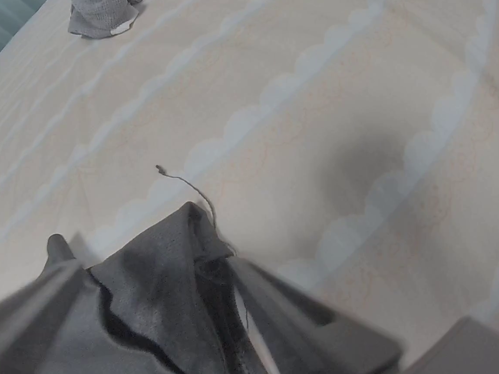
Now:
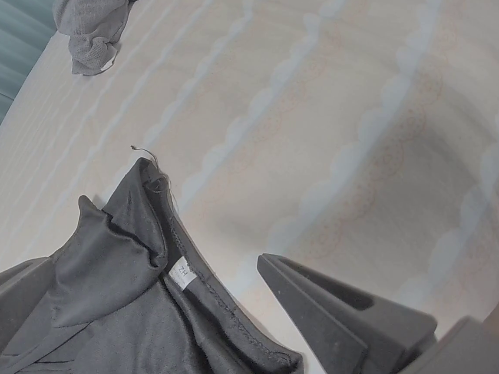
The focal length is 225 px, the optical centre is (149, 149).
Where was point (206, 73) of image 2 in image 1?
[319, 72]
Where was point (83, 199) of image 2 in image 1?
[56, 240]
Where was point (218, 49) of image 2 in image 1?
[335, 40]
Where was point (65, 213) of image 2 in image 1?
[23, 237]
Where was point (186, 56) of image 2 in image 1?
[274, 36]
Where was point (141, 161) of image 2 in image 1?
[190, 209]
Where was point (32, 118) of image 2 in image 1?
[7, 83]
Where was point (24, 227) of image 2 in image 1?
out of view
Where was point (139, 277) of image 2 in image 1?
out of view
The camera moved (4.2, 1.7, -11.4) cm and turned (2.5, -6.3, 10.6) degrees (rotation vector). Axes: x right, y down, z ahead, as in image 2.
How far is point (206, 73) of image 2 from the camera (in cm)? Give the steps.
Same point in image 1: (319, 72)
Lens distortion: too large to triangulate
Depth by eye ≈ 21.0 cm
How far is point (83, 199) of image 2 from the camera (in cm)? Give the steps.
Same point in image 1: (56, 240)
Lens distortion: too large to triangulate
Depth by eye ≈ 24.7 cm
